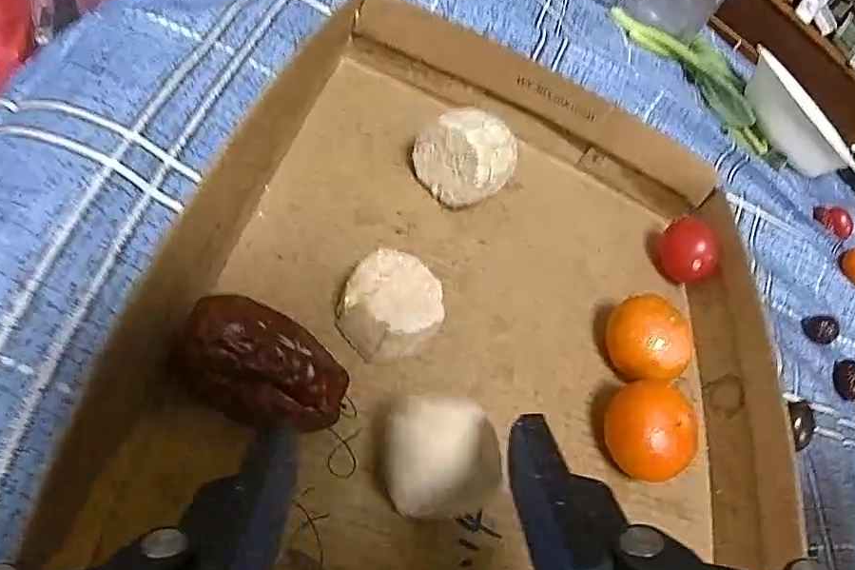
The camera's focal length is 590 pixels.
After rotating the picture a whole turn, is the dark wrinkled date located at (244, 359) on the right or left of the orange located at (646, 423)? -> Left
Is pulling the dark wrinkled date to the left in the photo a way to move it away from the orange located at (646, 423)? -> Yes
